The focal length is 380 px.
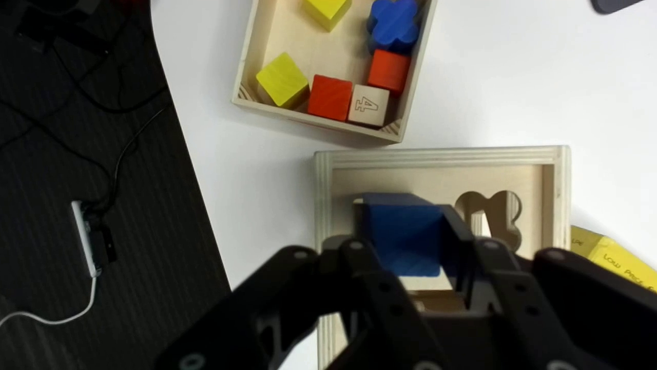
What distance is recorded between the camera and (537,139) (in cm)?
34.4

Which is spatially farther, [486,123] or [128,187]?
[128,187]

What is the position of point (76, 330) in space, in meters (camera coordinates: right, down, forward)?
(-0.757, 0.428, 1.122)

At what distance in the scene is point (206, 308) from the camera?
3.685 feet

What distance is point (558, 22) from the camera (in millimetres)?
337

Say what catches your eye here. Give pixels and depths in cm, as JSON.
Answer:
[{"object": "dark blue block", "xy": [405, 238], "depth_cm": 15.7}]

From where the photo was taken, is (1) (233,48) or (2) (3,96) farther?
(2) (3,96)

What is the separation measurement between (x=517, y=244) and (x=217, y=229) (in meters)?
0.25

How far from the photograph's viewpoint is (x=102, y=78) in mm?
1060

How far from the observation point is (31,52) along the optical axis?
41.49 inches

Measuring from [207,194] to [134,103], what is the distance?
34.65 inches

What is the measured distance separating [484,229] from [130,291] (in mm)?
1157

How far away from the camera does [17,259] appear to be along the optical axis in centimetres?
110.2

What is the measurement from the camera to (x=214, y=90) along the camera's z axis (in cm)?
33.9

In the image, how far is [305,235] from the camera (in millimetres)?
350

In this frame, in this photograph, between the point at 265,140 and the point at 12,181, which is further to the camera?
the point at 12,181

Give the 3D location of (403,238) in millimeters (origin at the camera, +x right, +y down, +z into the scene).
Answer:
(30, 21, 157)

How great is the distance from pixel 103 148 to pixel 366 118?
1026mm
